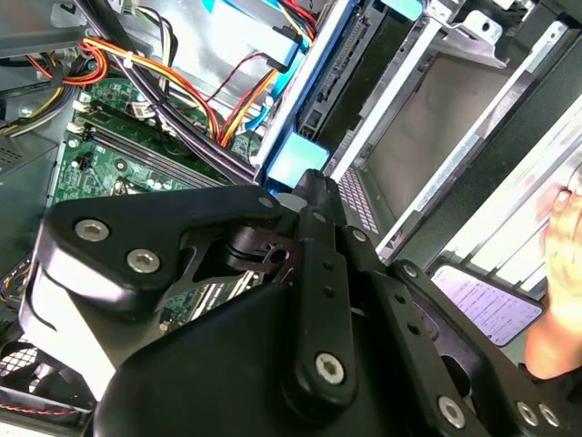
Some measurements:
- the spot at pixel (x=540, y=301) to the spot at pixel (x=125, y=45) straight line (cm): 50
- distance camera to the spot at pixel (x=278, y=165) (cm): 18
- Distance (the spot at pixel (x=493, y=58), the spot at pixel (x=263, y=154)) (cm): 11
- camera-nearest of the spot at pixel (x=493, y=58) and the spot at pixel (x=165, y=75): spot at pixel (x=493, y=58)
